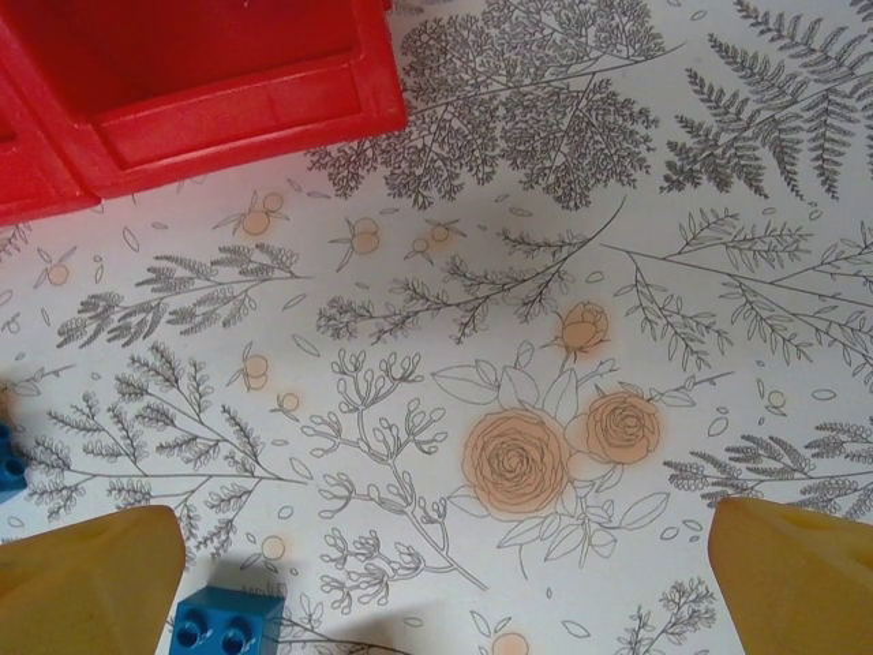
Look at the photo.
Which way must you shift to be aligned with the loose blue brick located at (227, 625): left or right? Answer in JSON.
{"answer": "left"}
How far up or down in the gripper frame must the TCP shift to be aligned with the loose blue brick located at (227, 625)? Give it in m. Answer in JSON. Use signs: + is down.
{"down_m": 0.095}
